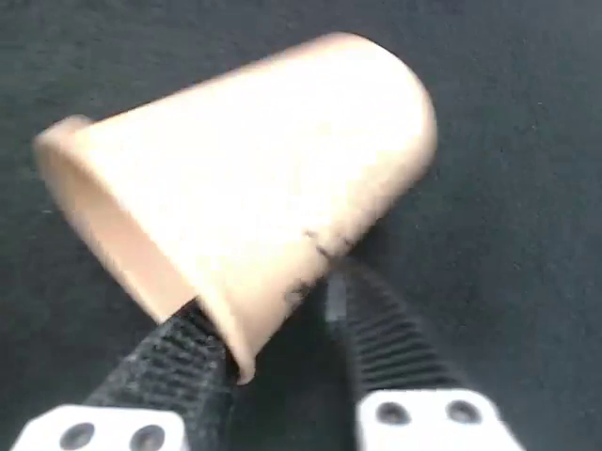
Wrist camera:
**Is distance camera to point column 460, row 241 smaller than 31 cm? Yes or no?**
yes

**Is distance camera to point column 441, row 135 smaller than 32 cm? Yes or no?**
yes

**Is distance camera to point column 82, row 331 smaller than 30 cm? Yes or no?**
yes

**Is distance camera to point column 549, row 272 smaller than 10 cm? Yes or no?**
no

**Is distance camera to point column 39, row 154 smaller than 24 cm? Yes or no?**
yes

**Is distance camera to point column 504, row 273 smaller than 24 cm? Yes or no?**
yes

